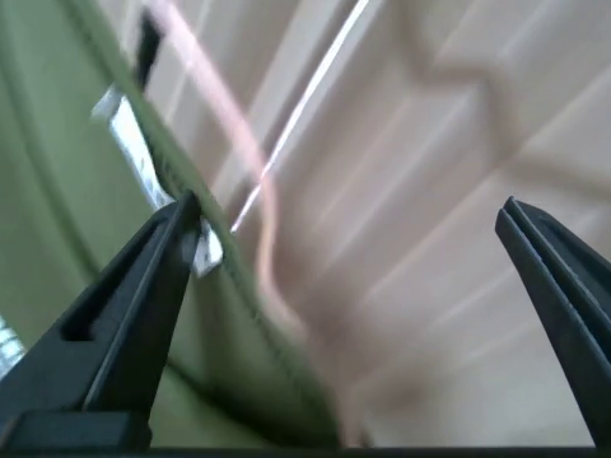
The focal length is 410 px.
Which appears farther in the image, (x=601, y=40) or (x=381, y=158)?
(x=381, y=158)

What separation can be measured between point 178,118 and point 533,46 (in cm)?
59.4

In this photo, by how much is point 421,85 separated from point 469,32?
80 millimetres

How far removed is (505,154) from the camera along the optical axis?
0.485 metres

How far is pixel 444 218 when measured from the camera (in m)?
0.568

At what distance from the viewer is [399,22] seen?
472 mm

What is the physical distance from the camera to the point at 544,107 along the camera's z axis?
439mm

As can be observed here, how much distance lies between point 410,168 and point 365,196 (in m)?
0.089

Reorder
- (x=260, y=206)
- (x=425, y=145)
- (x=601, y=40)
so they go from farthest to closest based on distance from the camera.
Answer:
(x=260, y=206) → (x=425, y=145) → (x=601, y=40)

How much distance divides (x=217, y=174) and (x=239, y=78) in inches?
8.70

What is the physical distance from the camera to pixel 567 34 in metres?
0.398

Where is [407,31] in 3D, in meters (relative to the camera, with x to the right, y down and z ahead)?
(0.120, -0.231, 0.475)

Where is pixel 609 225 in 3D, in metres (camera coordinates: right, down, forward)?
(0.352, -0.004, 0.460)

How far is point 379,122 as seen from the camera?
558mm

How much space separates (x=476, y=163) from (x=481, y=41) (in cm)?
14.2

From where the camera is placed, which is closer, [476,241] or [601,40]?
[601,40]

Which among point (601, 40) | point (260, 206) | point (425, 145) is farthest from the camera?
point (260, 206)

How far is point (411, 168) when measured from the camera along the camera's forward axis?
0.561 meters

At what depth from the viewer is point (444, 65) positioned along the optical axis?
0.480m

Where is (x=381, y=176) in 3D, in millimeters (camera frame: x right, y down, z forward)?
(110, -76, 594)

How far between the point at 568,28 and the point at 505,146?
134 mm

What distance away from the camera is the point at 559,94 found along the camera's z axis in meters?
0.426

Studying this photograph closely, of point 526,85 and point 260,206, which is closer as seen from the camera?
point 526,85
